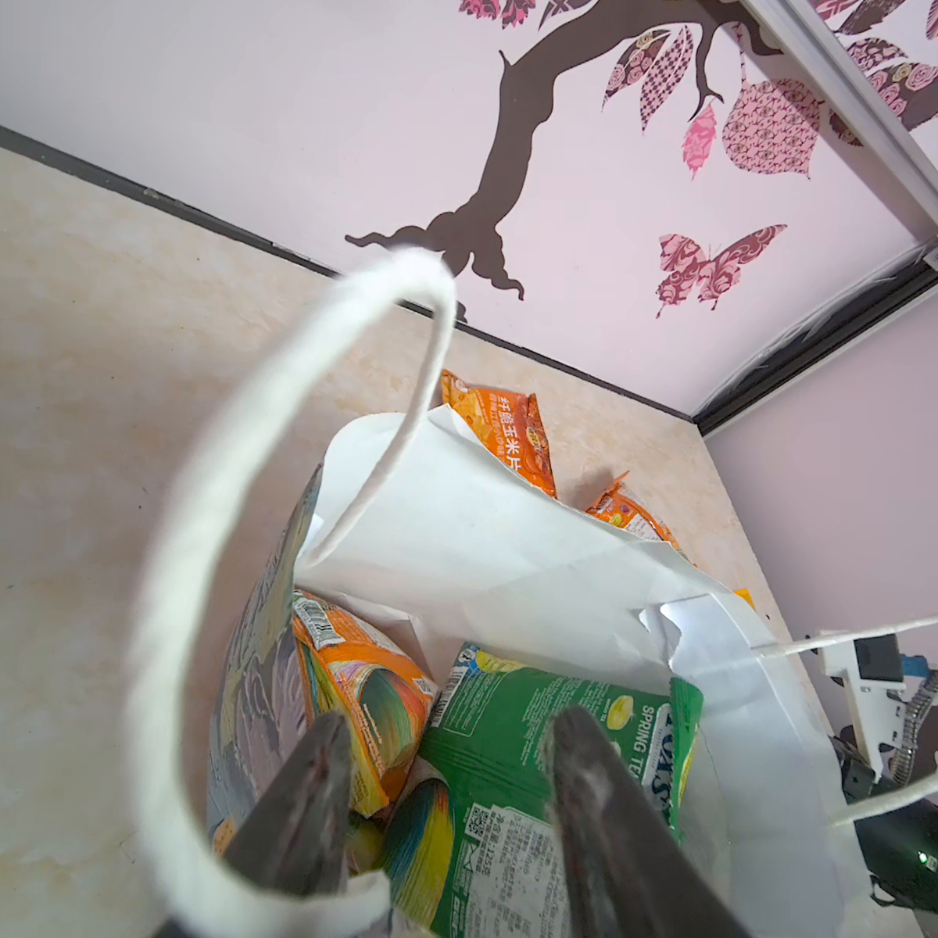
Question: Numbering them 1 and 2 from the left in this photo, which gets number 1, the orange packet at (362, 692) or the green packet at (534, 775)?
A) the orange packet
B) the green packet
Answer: A)

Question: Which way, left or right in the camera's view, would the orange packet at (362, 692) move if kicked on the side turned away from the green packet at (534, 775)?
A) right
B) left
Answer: A)

